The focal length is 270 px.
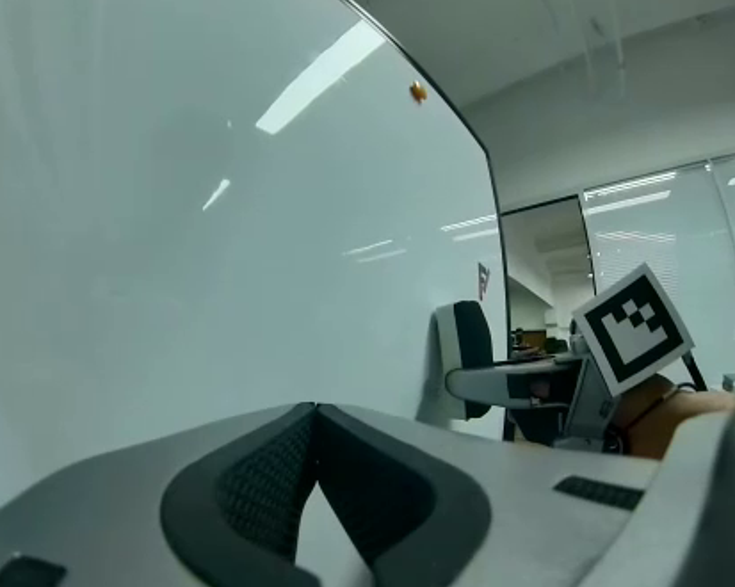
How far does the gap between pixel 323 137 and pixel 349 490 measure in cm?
21.2

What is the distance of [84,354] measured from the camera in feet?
0.23

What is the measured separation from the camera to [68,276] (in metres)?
0.07

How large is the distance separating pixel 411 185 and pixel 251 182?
0.18m

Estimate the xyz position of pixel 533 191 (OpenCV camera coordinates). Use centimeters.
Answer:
(151.8, -88.5, 221.3)

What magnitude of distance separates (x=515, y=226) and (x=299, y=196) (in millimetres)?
2863

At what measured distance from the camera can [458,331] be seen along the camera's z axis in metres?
0.26

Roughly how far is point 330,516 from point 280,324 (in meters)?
0.14

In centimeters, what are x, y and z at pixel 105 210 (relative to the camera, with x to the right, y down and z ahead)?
(-11.1, -3.5, 7.9)

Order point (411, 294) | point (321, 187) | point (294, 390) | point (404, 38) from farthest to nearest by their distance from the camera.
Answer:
point (404, 38) → point (411, 294) → point (321, 187) → point (294, 390)

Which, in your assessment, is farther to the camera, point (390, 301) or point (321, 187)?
point (390, 301)

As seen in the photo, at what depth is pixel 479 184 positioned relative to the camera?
1.558 ft

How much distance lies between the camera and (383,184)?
23.3 centimetres

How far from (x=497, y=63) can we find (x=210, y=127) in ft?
9.61

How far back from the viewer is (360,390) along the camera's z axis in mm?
190

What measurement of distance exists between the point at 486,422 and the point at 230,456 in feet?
1.44

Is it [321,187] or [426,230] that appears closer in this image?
[321,187]

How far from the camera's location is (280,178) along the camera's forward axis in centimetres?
15.1

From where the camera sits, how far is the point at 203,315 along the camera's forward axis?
0.11 m

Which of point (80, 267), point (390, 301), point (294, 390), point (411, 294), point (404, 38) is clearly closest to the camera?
point (80, 267)

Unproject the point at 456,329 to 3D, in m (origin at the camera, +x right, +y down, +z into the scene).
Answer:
(0.085, 0.035, 0.258)

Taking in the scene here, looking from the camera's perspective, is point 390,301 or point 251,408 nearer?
point 251,408

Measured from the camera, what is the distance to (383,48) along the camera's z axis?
279 millimetres
